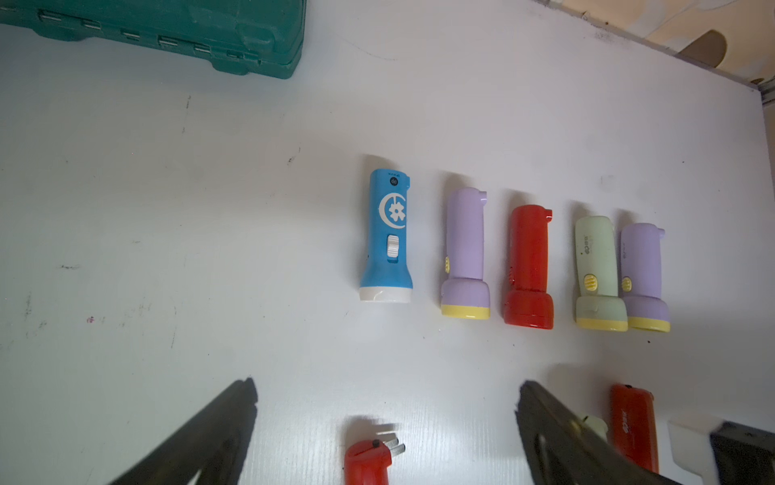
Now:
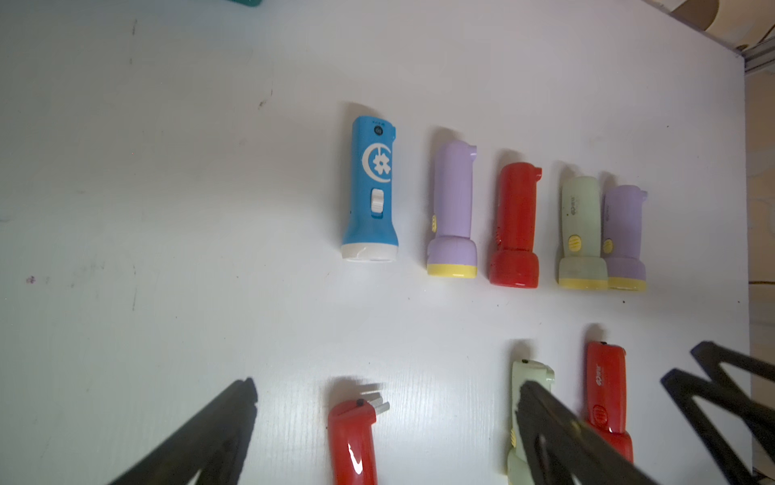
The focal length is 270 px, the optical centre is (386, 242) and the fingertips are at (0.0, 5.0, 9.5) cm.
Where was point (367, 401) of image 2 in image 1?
[382, 442]
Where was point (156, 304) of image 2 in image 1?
[191, 342]
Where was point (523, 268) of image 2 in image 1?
[537, 309]
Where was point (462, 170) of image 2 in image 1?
[473, 215]
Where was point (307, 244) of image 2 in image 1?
[327, 286]
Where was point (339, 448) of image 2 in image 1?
out of view
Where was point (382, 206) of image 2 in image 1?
[397, 251]
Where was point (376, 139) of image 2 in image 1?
[392, 189]
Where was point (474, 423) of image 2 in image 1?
[493, 469]
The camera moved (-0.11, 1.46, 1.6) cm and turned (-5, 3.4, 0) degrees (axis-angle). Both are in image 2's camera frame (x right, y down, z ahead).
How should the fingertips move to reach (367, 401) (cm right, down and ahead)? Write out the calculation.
Same point in image 1: (382, 442)
Lens distortion: small
Without the rotation = (382, 442) rotated by (5, -3.4, 0) degrees = (367, 408)
Parallax in y = 408 - 401 = 7 px, too small to triangulate
Estimated depth: about 23.8 cm
Right of the camera: about -1.7 cm
Down from the camera: about 13.1 cm
From the fingertips = (right, down, depth) - fingertips = (-1.7, 13.1, 23.8) - (0.0, 5.0, 9.5) = (-1.7, 8.1, 14.3) cm
Is that point where the fingertips would close? no
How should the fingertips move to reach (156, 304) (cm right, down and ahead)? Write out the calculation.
Same point in image 1: (191, 342)
Lens distortion: small, but non-square pixels can throw off triangulation
Estimated depth: about 20.1 cm
Right of the camera: about -17.1 cm
Down from the camera: about 4.3 cm
From the fingertips = (right, down, depth) - fingertips = (-17.1, 4.3, 20.1) - (0.0, 5.0, 9.5) = (-17.1, -0.7, 10.6) cm
Is that point where the fingertips would close? no
